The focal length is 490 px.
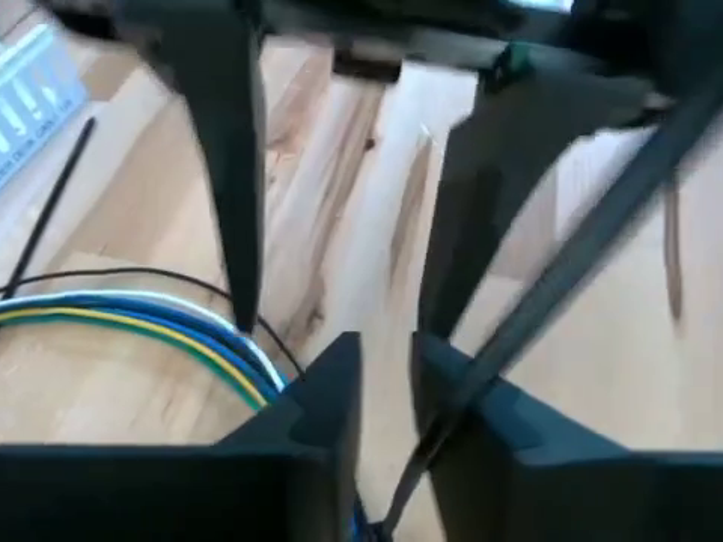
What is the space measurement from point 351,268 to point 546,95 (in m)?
0.123

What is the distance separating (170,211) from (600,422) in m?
0.214

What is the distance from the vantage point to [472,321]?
8.10 inches

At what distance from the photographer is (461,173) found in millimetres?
137

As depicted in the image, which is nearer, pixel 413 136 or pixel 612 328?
pixel 612 328

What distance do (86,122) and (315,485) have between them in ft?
1.044

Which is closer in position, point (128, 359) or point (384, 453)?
point (384, 453)

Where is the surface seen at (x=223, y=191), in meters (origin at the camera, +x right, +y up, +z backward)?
(-0.035, 0.020, -0.122)

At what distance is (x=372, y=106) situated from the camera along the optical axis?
289 millimetres

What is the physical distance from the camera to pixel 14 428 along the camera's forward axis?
183 mm

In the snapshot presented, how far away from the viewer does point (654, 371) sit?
19.2 cm

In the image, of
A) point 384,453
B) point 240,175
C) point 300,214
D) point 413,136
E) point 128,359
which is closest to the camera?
point 240,175

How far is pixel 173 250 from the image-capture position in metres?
0.232

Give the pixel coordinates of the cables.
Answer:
[134, 307]

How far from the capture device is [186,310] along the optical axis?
0.211 m

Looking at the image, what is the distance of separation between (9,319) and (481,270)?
207 mm

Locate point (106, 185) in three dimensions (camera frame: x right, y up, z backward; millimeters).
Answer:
(-140, 47, -259)

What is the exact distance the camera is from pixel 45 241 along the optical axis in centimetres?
23.8
